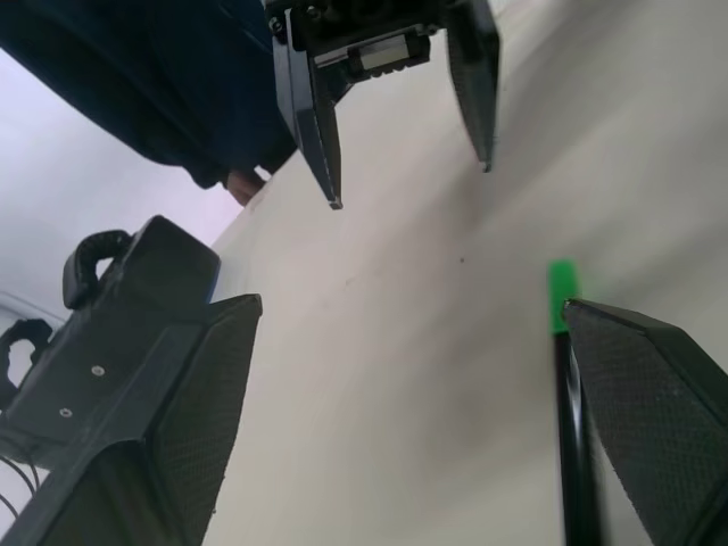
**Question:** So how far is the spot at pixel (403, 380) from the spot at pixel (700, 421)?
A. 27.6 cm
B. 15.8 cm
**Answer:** B

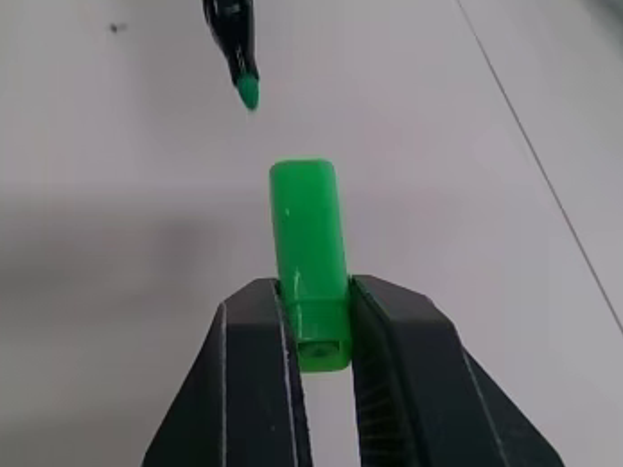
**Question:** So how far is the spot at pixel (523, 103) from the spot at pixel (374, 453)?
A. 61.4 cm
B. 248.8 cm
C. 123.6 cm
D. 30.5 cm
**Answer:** D

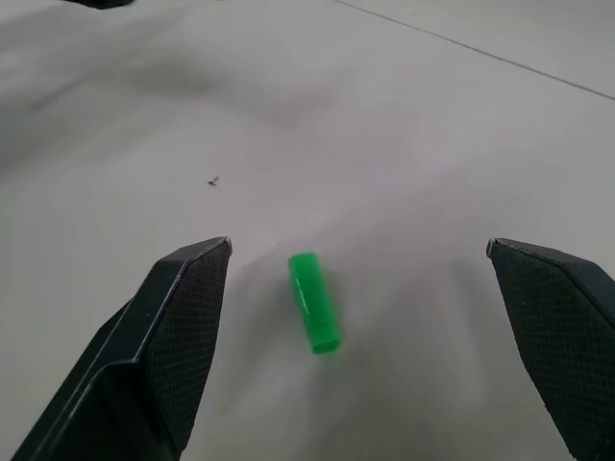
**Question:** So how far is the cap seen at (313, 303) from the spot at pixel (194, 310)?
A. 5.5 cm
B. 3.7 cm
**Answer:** A

